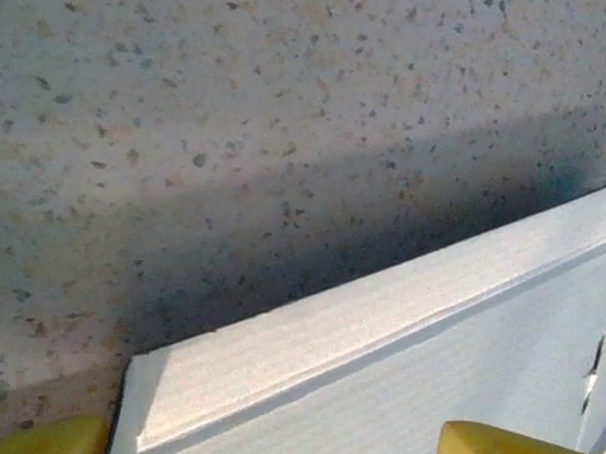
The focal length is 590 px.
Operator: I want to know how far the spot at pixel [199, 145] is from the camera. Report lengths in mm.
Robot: It's about 127 millimeters away.
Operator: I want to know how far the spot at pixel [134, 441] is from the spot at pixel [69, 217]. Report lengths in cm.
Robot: Estimated: 4.8 centimeters.
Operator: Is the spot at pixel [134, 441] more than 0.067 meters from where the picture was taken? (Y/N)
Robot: Y
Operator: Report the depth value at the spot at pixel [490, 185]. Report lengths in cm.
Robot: 19.4 centimeters from the camera.
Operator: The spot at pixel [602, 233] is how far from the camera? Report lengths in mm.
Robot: Depth: 209 millimeters.
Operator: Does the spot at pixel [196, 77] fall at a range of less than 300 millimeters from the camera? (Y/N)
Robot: Y
